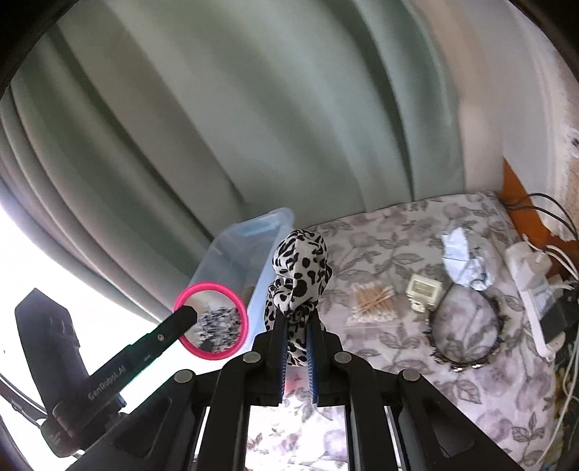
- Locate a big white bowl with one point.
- I can't spot any big white bowl.
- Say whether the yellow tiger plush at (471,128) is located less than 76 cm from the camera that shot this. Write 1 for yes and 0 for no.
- I'd need a view that shows the yellow tiger plush, and this one doesn't.
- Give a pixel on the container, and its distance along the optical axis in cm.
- (249,236), 45 cm
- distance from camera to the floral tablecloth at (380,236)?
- Looks like 44 cm.
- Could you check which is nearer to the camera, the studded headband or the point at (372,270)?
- Closer: the studded headband
